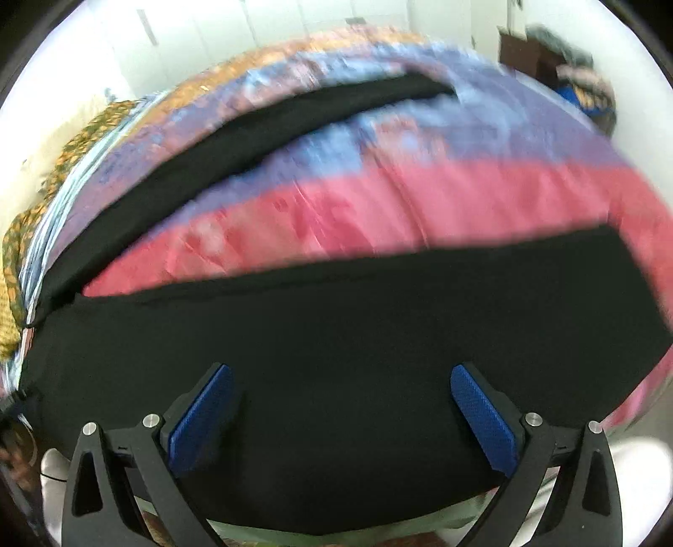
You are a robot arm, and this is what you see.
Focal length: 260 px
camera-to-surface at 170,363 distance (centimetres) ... 16
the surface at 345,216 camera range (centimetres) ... 22
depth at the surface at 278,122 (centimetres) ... 32
